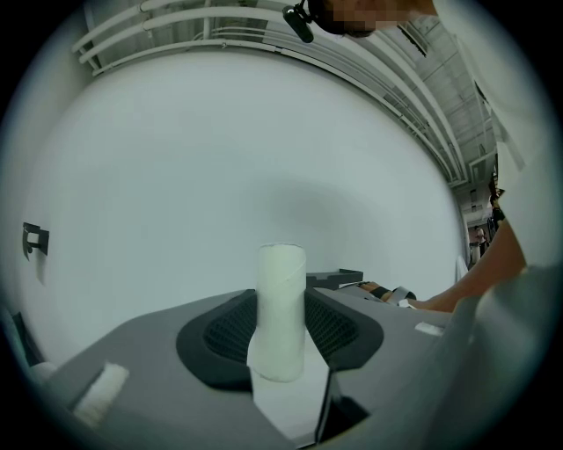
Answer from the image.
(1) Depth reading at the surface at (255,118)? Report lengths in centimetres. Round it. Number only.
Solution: 38
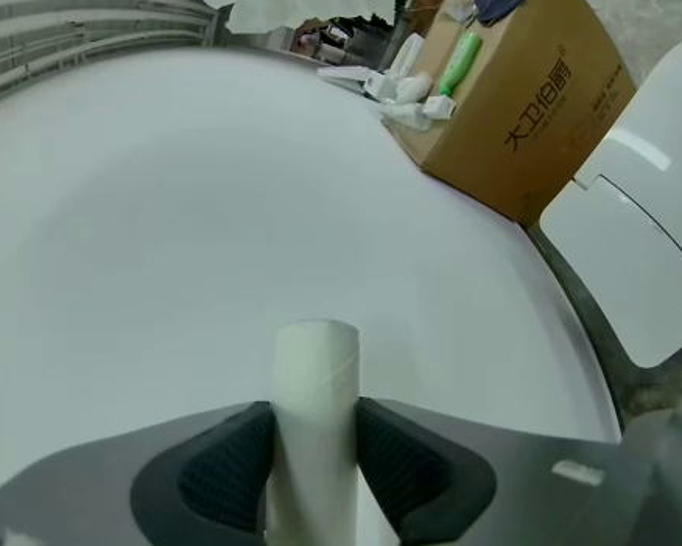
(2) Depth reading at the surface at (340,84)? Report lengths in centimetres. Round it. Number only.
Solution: 151
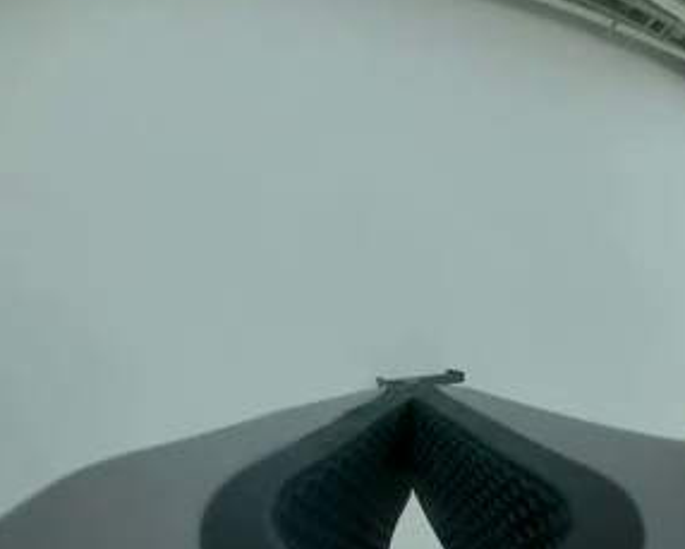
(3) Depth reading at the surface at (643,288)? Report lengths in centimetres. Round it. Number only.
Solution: 99
